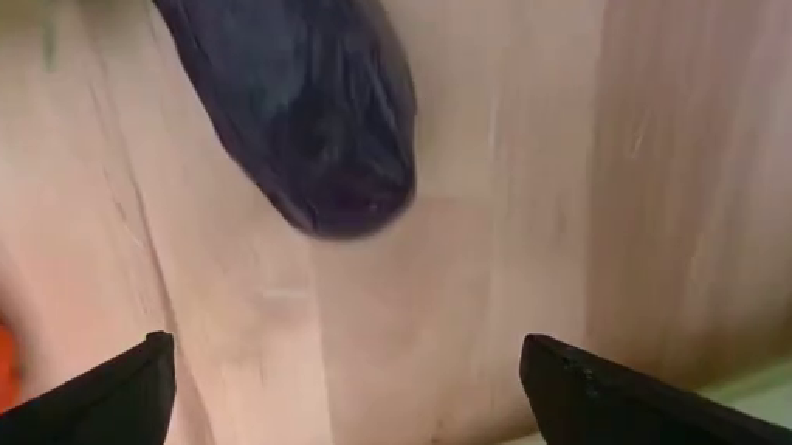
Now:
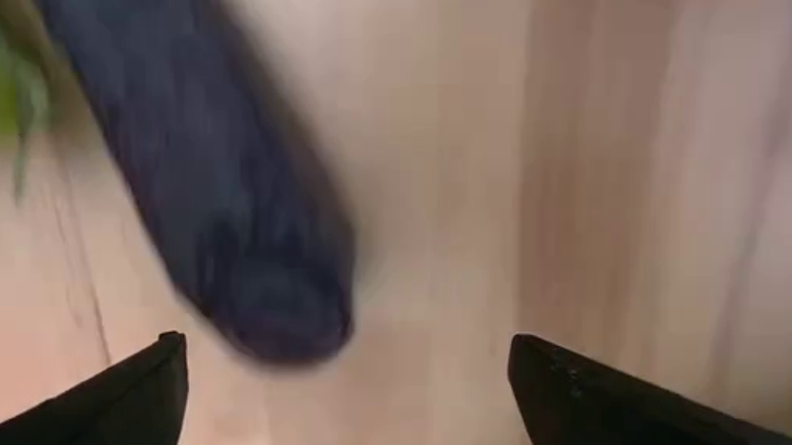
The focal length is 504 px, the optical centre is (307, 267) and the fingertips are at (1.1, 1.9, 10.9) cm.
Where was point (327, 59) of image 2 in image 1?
out of view
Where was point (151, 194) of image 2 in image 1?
[198, 35]
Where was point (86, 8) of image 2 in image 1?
out of view
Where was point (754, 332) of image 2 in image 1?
out of view
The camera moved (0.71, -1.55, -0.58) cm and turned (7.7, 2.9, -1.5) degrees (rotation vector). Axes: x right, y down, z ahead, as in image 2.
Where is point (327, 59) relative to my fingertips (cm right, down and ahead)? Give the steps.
Match in image 1: out of view, so can't triangulate
Depth by eye ≈ 11.1 cm
Right of the camera = (x − centre x) × depth / focal length = (327 − 307) × 11.1 / 504 = 0.4 cm
Down from the camera = (y − centre y) × depth / focal length = (59 − 267) × 11.1 / 504 = -4.6 cm
Offset = (right, down, depth) − fingertips = (0.4, -4.6, 11.1) − (1.1, 1.9, 10.9) = (-0.7, -6.5, 0.2) cm
Would the fingertips close on that exact spot? no
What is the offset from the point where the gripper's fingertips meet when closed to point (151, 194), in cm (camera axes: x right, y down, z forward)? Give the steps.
Match in image 1: (198, 35)
Lens distortion: small
With the camera's turn undone = (198, 35) rotated by (-7.7, -2.9, 1.5) degrees = (182, 108)
Shift in y = 108 − 194 = -86 px
Pixels from centre = 108 − 267 = -159 px
Depth = (focal length × move down − pixels from centre × move ahead) / shift = (504 × (-1.55) − (-159) × (-0.58)) / (-86) = (-781.2 − 92.22) / (-86) = -873.42 / (-86) = 10.2 cm
Right of the camera = (x − centre x) × depth / focal length = (151 − 307) × 10.2 / 504 = -3.2 cm
Down from the camera = (y − centre y) × depth / focal length = (194 − 267) × 10.2 / 504 = -1.5 cm
Offset = (right, down, depth) − fingertips = (-3.2, -1.5, 10.2) − (1.1, 1.9, 10.9) = (-4.3, -3.4, -0.7) cm
Would the fingertips close on that exact spot? no
